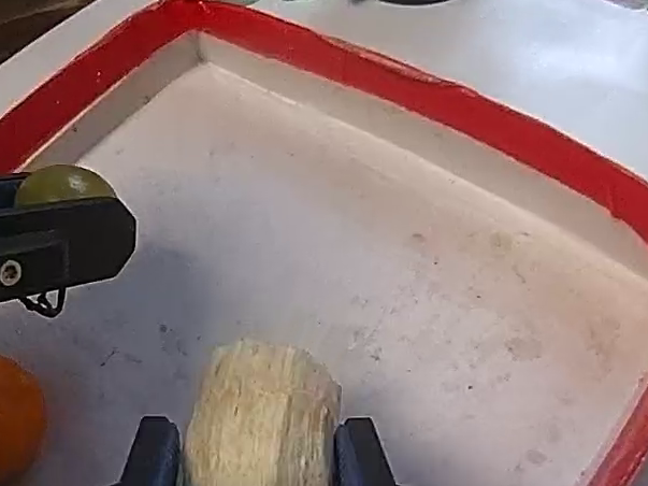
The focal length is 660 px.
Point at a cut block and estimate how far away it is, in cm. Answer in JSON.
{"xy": [255, 470], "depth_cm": 10.7}
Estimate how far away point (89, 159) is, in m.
0.233
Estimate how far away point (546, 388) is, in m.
0.145
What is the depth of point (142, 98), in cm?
24.3
